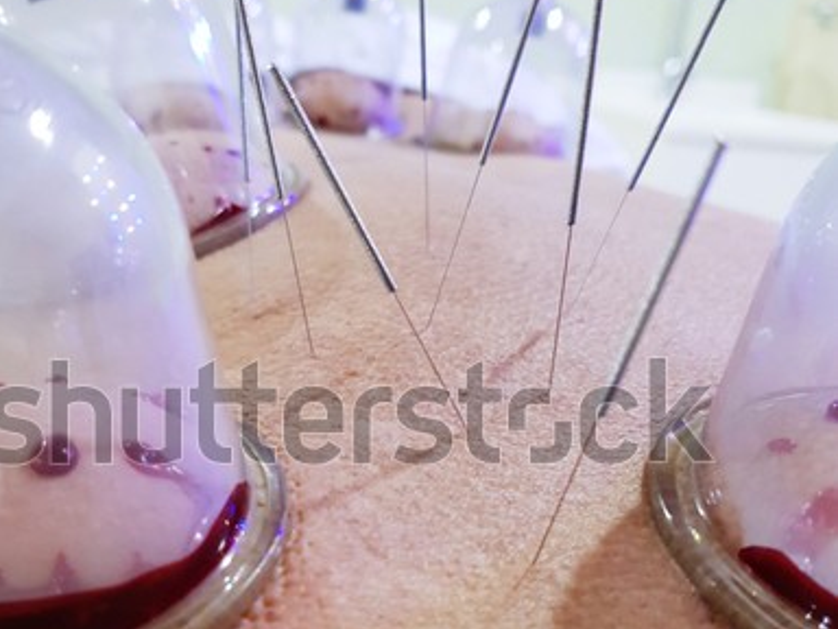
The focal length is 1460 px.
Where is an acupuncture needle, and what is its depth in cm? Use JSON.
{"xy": [636, 337], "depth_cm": 11.4}
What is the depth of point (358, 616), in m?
0.12
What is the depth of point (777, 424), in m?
0.12
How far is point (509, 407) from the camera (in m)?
0.14
